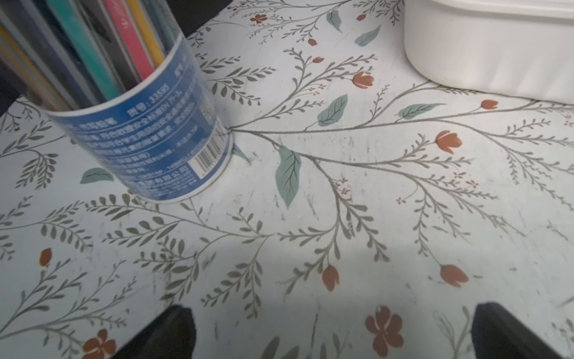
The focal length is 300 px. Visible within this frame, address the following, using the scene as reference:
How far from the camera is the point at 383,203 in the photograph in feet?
0.513

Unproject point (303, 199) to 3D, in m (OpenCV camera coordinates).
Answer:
(0.010, 0.010, 0.168)

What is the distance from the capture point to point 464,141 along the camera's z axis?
16.4 cm

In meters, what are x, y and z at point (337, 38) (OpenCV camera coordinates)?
(0.043, -0.112, 0.236)

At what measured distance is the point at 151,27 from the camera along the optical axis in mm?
124

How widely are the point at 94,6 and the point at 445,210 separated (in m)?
0.168

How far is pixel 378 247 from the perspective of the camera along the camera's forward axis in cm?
14.5

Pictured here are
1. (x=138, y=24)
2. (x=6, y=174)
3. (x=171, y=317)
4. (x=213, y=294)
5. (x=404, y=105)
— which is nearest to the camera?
(x=171, y=317)

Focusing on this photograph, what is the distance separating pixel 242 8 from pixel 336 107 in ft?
0.529

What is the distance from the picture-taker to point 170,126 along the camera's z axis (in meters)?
0.146

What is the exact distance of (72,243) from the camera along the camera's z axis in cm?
18.6

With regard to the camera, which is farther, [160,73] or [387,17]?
[387,17]

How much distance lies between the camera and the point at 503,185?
0.146 metres

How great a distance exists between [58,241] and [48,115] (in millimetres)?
83

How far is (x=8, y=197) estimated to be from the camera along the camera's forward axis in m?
0.215

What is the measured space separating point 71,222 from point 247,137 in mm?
109

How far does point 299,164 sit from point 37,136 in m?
0.198

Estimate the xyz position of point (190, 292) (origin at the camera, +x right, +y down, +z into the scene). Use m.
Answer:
(-0.045, 0.050, 0.157)

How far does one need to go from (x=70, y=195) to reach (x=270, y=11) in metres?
0.208

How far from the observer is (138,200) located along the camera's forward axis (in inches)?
7.57

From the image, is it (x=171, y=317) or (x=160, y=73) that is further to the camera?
(x=160, y=73)

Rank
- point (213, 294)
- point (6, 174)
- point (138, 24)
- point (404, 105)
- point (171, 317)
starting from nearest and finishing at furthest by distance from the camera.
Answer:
point (171, 317), point (138, 24), point (213, 294), point (404, 105), point (6, 174)

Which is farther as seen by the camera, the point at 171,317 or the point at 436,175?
the point at 436,175
